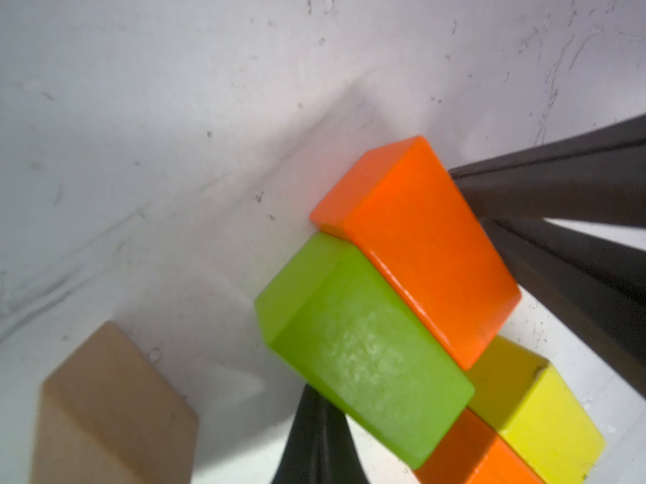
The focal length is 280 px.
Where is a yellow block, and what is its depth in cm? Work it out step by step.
Position in the image: (540, 420)
Edges: (506, 443), (566, 384)
Size in pixels = sqrt((566 - 506)^2 + (443 - 384)^2) = 84 px
True size: about 3.0 cm
Depth = focal length * true size / size in pixels = 280 * 3.0 / 84 = 10.0 cm
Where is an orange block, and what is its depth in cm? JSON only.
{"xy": [425, 251], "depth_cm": 7.1}
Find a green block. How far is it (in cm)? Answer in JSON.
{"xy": [366, 356], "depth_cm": 6.8}
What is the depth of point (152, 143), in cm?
7.4
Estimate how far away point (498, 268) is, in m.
0.08
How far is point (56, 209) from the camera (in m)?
0.07
